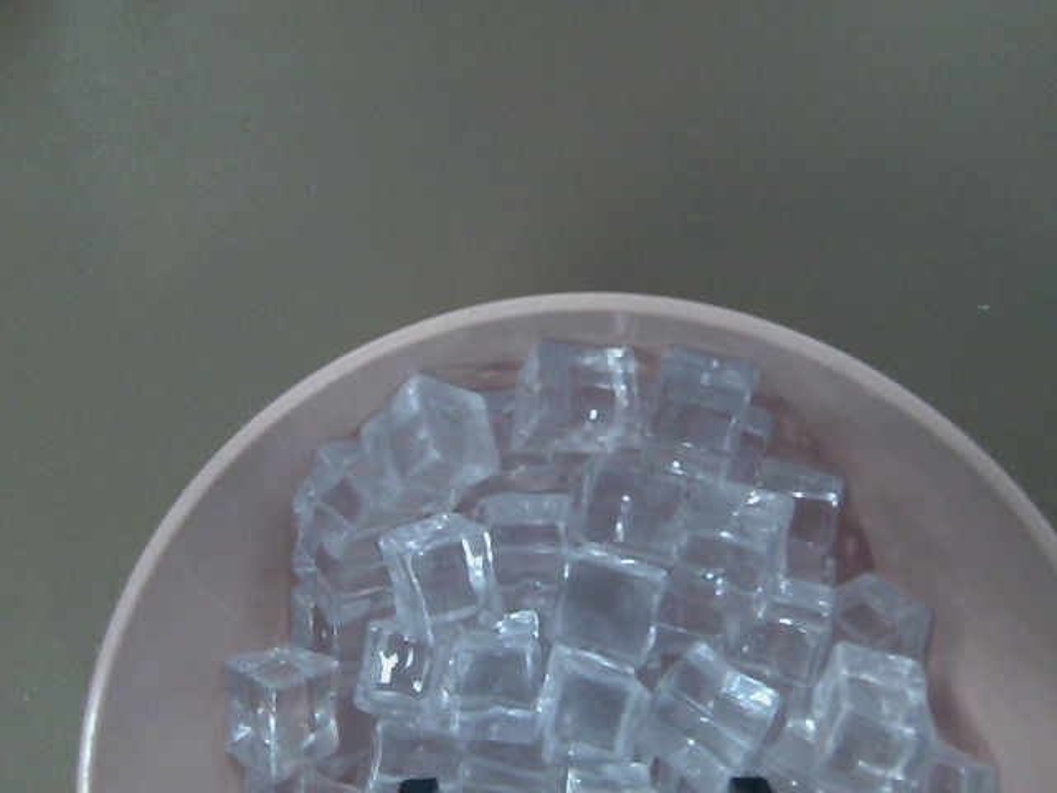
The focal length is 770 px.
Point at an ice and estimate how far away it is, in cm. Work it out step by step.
Pixel: (281, 686)
Opposite edges: (228, 712), (334, 712)
Size in the image = 334 - 228 = 106 px
Physical size ~ 2.5 cm
Distance from the camera = focal length * physical size / size in the image = 770 * 2.5 / 106 = 18.2 cm
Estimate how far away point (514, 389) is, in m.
0.174
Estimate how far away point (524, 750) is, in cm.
18.0
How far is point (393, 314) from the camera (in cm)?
25.0
